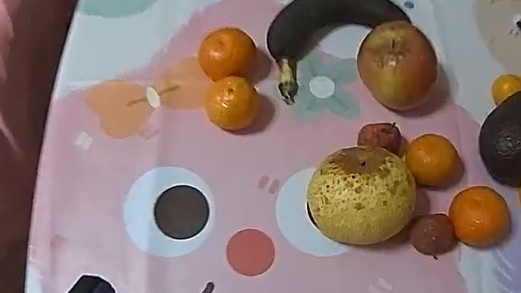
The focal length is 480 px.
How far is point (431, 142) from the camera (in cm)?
34.5
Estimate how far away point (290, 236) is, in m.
0.335
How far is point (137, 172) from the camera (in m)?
0.343
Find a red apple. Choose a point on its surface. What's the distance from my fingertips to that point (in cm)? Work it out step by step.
Where the fingertips would meet: pixel (311, 272), depth ≈ 13.1 cm
Red apple: pixel (394, 55), depth ≈ 35.0 cm
Ahead = object depth − fingertip depth = 35.0 − 13.1 = 21.9 cm
Right of the fingertips ≈ 6.1 cm
Down from the fingertips ≈ -10.3 cm
Distance = √(ahead² + right² + down²) = √(21.9² + 6.1² + (-10.3)²) = 25.0 cm
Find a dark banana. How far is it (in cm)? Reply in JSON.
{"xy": [312, 13], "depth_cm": 39.7}
